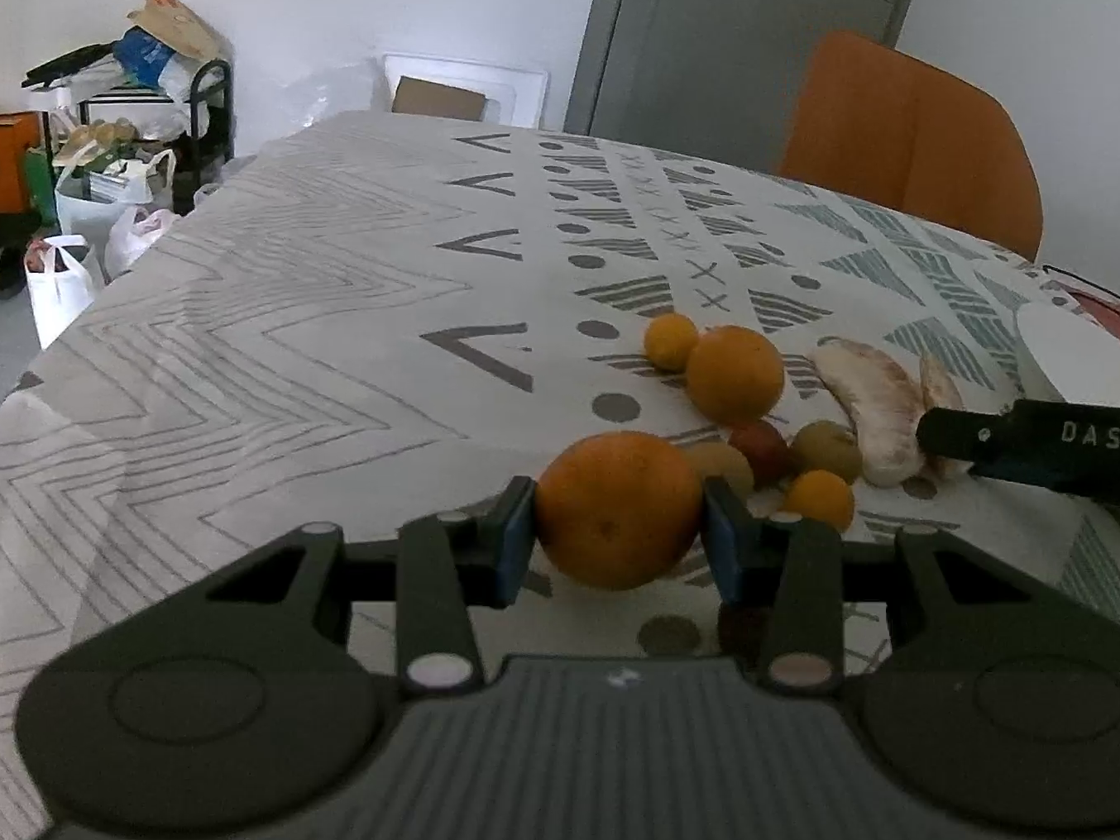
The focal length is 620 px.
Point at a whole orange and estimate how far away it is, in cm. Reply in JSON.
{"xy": [735, 369], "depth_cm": 22.5}
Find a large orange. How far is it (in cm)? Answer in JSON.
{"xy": [620, 495], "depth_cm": 12.4}
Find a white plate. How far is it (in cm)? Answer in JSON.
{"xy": [1071, 361], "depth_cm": 34.5}
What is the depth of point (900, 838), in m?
0.034
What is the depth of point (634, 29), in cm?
148.7
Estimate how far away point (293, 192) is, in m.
0.311
